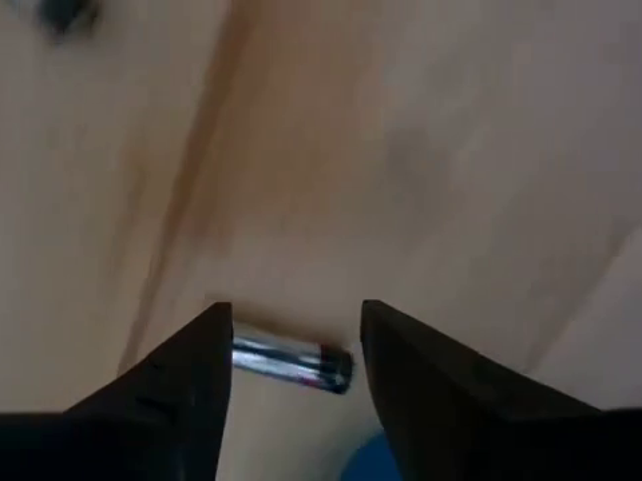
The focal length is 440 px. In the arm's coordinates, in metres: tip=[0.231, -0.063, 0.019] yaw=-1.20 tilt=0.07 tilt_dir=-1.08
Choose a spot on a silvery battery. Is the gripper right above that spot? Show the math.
Silvery battery: pixel (290, 364)
Where the gripper would land: (285, 279)
Offset right in the picture ≈ 0.001 m
Offset up in the picture ≈ -0.028 m
Picture right, in the arm's axes = (cos(yaw), sin(yaw)) = (cos(-1.20), sin(-1.20)) = (0.362, -0.932)
Picture up, in the arm's axes = (-sin(yaw), cos(yaw)) = (0.932, 0.362)
Move = offset right × picture right + offset up × picture up = 0.001 × (0.362, -0.932) + (-0.028) × (0.932, 0.362) = (-0.026, -0.011) m
New position = tip + move = (0.231, -0.063) + (-0.026, -0.011) = (0.205, -0.074) m
Distance to move = √((-0.026)² + (-0.011)²) = 0.028 m
Lined up (within 0.02 m)? 0.028 ≥ 0.02, so no
